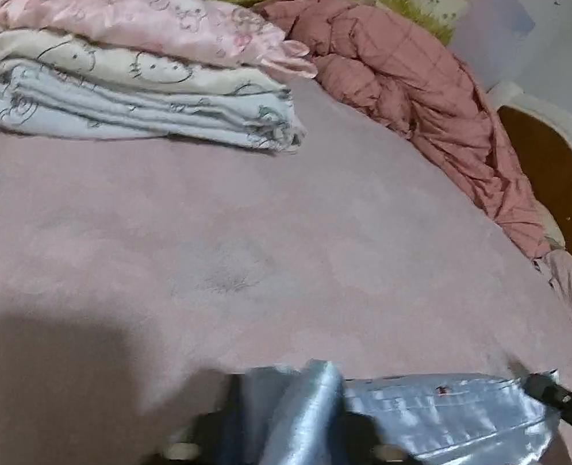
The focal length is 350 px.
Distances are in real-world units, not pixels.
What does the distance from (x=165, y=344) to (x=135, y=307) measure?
0.078ft

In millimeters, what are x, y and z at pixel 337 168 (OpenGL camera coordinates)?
(63, 81, -430)

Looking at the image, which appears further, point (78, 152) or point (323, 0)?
point (323, 0)

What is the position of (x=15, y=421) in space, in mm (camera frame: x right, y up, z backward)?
(-101, -64, -87)

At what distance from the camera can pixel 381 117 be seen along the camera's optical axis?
843 mm

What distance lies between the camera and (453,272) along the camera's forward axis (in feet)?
1.298

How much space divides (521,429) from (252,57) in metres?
0.365

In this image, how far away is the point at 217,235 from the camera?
0.736 feet

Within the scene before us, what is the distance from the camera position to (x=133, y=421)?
114 mm

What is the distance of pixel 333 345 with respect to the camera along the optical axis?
0.203 m

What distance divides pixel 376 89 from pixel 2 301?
0.879 m

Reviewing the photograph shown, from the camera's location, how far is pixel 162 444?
0.113 meters

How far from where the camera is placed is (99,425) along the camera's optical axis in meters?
0.106

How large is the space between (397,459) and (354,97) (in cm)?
84.0

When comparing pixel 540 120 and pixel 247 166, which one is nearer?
pixel 247 166

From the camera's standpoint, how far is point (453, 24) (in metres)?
1.079

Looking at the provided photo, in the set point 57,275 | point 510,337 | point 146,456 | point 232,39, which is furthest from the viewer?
point 510,337

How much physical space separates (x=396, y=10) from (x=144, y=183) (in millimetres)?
1180

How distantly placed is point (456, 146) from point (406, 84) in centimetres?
20.8

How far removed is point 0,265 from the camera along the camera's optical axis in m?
0.128

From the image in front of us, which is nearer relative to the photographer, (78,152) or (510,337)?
(78,152)

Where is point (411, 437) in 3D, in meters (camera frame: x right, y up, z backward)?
(0.067, -0.103, -0.152)

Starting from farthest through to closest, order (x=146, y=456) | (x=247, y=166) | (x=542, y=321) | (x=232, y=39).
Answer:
1. (x=542, y=321)
2. (x=247, y=166)
3. (x=232, y=39)
4. (x=146, y=456)
